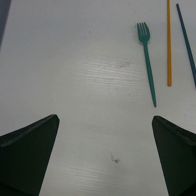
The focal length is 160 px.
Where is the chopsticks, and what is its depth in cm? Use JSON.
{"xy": [169, 41], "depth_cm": 32.0}
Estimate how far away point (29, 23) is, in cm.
34.9
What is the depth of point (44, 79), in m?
0.33
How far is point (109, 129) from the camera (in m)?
0.31
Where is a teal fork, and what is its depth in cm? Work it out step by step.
Pixel: (147, 61)
Edge pixels: (142, 22), (156, 106)
Size in the image = sqrt((156 - 142)^2 + (106 - 22)^2) = 85 px
True size: about 17.6 cm
Distance from the camera = focal length * true size / size in the image = 160 * 17.6 / 85 = 33.1 cm
